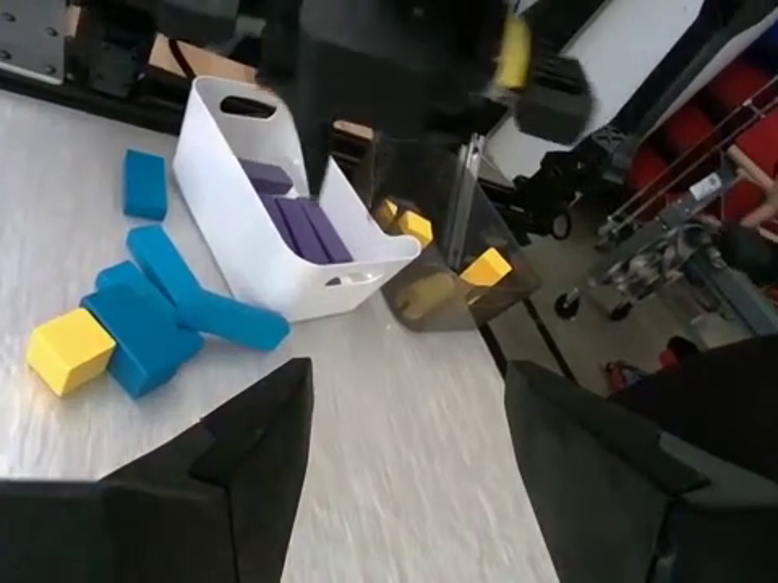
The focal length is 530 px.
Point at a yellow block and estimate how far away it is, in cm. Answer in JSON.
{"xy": [70, 345], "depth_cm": 27.7}
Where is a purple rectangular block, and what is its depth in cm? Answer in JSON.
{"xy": [271, 180], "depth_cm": 48.9}
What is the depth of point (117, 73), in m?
0.420
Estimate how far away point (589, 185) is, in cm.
71.6
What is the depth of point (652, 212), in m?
2.972
